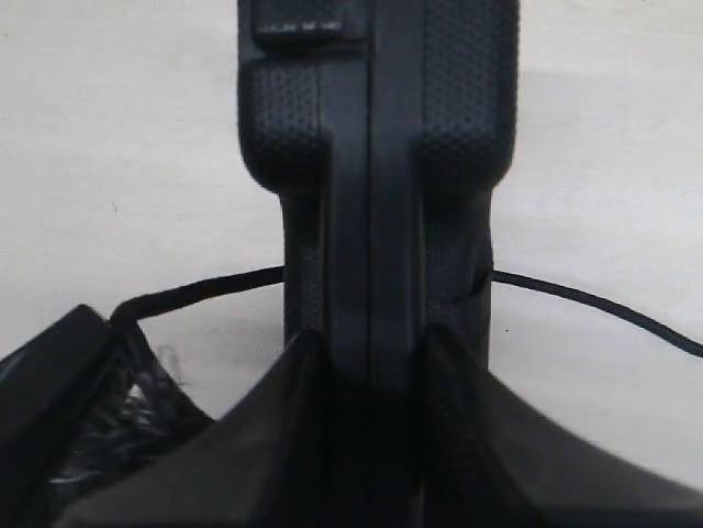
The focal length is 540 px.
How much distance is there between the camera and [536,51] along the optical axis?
0.32 metres

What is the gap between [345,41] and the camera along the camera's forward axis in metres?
0.10

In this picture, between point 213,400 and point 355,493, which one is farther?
point 213,400

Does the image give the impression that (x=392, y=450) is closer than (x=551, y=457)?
No

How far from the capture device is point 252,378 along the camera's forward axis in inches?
13.34

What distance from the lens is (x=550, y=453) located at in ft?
0.22

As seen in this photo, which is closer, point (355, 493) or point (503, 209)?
point (355, 493)

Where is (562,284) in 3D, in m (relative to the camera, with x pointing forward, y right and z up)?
(0.317, 0.124, -0.025)

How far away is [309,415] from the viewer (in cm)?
9.4

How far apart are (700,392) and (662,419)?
2.6 centimetres

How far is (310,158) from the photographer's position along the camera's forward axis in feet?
0.35

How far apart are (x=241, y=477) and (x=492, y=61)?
0.274ft

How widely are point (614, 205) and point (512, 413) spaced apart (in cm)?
27.1

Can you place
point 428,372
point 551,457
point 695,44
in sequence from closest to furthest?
point 551,457
point 428,372
point 695,44

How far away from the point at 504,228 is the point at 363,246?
0.23 metres

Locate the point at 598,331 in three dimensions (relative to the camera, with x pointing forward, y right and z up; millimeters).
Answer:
(315, 143, -52)

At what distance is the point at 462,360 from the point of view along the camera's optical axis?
3.85 inches

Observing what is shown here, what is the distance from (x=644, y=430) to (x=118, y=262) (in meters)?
0.33

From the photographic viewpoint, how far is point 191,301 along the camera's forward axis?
0.34 metres

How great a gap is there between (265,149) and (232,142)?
9.58 inches

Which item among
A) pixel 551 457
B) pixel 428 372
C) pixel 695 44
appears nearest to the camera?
pixel 551 457

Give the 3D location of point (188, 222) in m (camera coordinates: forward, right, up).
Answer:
(0.342, -0.102, 0.012)

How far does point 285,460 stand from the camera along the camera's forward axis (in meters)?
0.07
